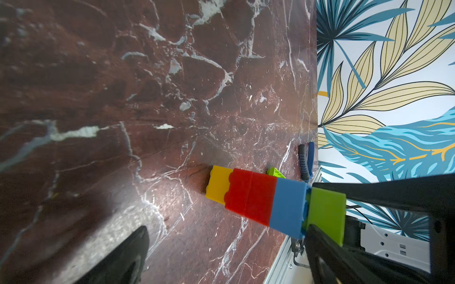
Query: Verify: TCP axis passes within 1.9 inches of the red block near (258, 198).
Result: Yes
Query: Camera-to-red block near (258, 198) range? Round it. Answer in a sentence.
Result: The z-distance from the camera to the red block near (258, 198) is 5 inches.
